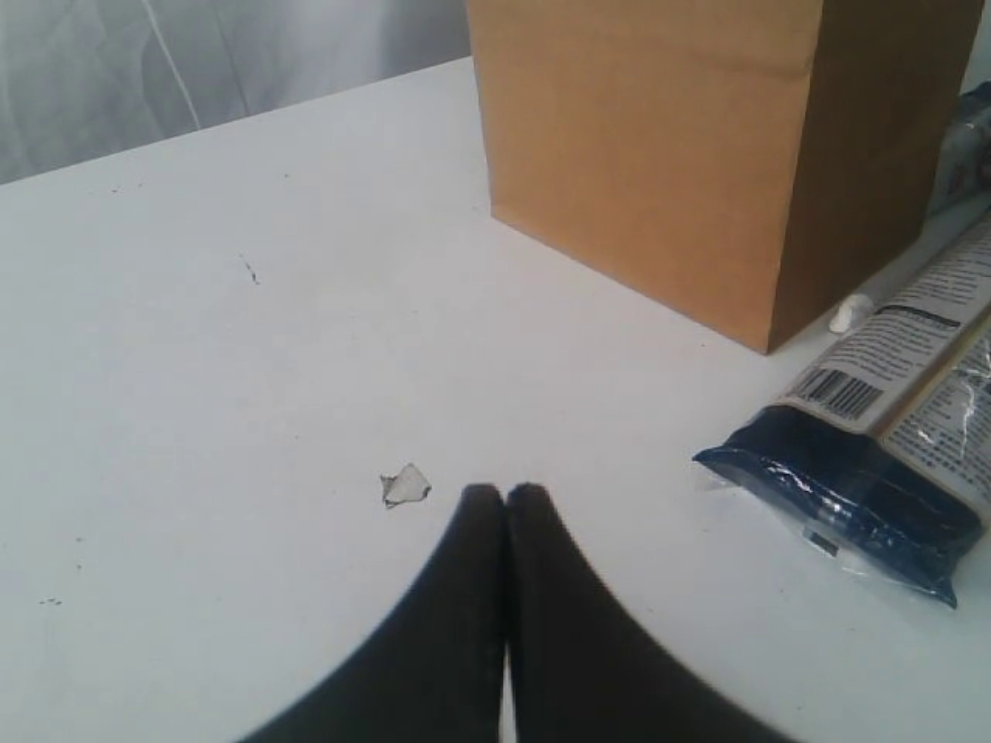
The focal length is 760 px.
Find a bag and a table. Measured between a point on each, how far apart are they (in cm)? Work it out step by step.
Bag: pixel (699, 140), depth ≈ 32.4 cm
Table: pixel (233, 387), depth ≈ 38.7 cm
Offset across the image ≈ 24.4 cm
Depth offset = 38.7 − 32.4 = 6.3 cm
Straight-line distance = √(offset across the image² + depth offset²) = √(24.4² + 6.3²) = 25.2 cm
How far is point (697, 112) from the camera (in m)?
0.317
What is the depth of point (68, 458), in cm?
35.9
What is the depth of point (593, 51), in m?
0.347
